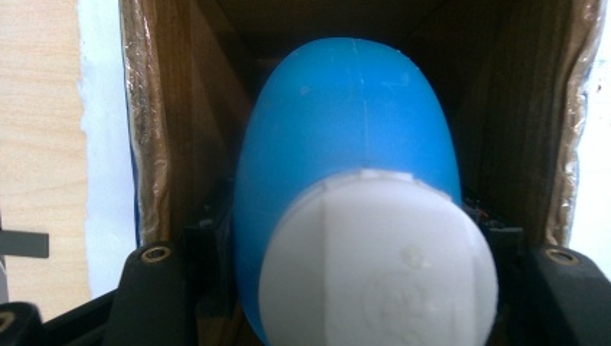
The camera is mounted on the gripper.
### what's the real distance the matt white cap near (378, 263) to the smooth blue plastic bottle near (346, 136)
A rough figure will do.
About 3 centimeters

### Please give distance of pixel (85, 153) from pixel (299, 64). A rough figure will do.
About 24 centimeters

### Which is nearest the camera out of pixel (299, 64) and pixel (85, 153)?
Pixel (299, 64)

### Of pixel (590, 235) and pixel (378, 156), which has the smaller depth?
Pixel (378, 156)

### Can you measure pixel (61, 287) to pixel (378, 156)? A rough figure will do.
About 32 centimeters

